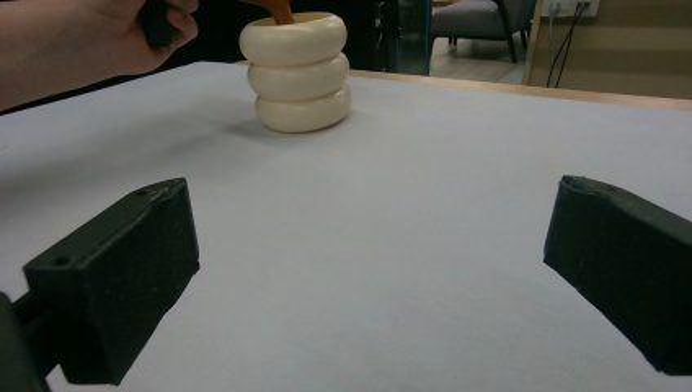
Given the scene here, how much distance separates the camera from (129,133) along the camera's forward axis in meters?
0.40

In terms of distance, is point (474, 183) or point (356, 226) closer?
point (356, 226)

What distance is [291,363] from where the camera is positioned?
15.1 cm

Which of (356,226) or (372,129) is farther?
(372,129)

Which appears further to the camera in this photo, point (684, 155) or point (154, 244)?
point (684, 155)

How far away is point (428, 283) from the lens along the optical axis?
0.18 meters

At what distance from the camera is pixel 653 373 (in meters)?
0.13

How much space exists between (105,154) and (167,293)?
0.35 meters

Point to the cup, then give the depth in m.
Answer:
[297, 74], 0.322 m

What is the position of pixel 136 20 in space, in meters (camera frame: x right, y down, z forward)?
(-0.180, -0.151, 0.303)

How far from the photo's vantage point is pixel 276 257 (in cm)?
20.8

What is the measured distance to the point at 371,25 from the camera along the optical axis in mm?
1434

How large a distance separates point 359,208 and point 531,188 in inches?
4.62

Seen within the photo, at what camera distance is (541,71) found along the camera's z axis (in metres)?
1.38

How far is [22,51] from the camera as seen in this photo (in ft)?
0.83

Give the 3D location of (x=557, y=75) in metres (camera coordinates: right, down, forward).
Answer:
(0.810, -0.457, 1.347)

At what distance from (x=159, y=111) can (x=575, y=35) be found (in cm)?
140.9
